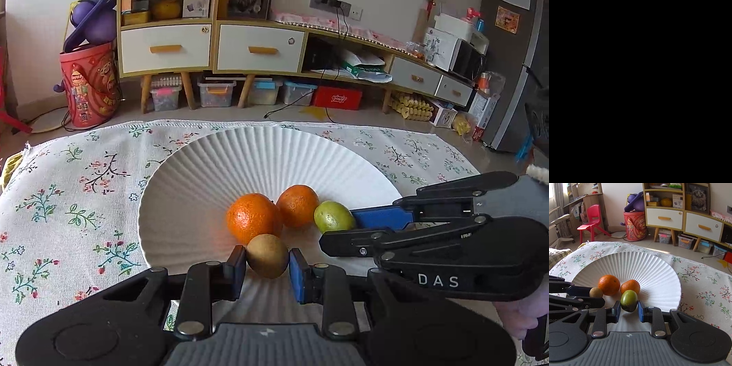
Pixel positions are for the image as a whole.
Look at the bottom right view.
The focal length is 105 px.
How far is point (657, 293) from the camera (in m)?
0.176
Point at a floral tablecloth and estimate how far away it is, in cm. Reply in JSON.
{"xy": [707, 290], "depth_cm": 19.3}
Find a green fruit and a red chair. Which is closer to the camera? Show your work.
Green fruit: pixel (629, 302), depth ≈ 13.3 cm
Red chair: pixel (591, 220), depth ≈ 124.4 cm
Compare the depths: 13.3 < 124.4
Closer to the camera: green fruit
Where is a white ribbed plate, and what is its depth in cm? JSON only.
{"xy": [643, 264], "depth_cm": 23.0}
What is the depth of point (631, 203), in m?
0.869
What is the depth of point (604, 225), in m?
1.556
